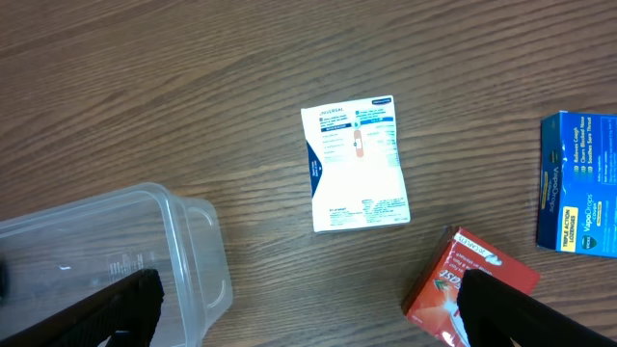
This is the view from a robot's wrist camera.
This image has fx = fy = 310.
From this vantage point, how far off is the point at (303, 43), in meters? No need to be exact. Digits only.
0.32
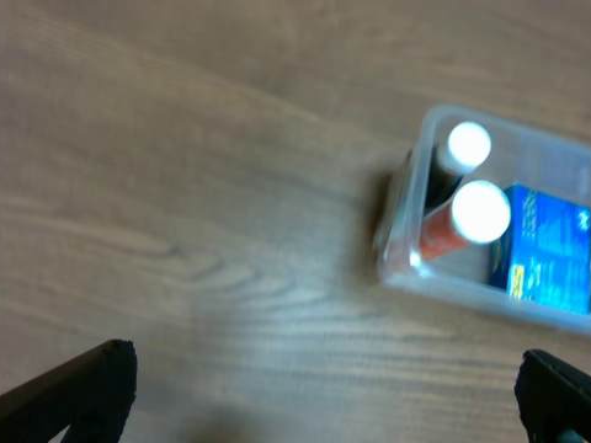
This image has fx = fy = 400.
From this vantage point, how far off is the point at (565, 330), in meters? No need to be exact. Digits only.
0.35
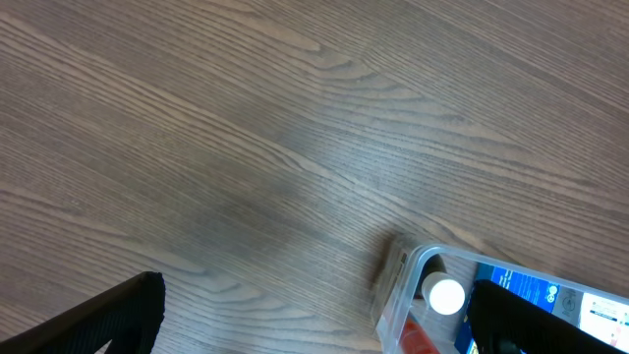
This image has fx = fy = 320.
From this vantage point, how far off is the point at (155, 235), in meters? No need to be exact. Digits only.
0.35
